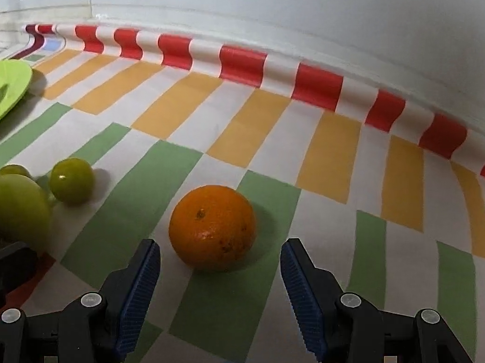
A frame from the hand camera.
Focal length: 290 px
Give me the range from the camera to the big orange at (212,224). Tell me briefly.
About 122 millimetres.
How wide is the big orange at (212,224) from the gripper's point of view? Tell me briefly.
Around 40 millimetres across.
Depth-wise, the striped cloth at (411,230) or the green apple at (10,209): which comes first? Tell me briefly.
Pretty sure it's the green apple.
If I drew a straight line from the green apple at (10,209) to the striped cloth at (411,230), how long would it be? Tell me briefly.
Around 235 millimetres, point to point.
